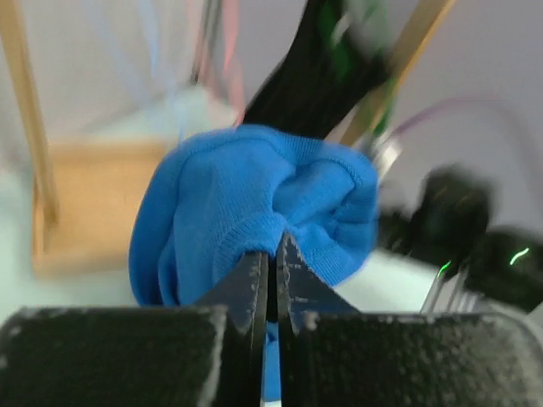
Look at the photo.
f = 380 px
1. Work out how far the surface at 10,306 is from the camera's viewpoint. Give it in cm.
50.9 cm
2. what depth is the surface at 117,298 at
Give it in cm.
55.4 cm
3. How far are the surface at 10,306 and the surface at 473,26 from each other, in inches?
30.6 in
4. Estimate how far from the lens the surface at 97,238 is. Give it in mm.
580 mm
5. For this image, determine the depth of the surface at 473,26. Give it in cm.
57.6 cm
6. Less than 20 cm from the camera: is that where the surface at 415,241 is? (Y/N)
N
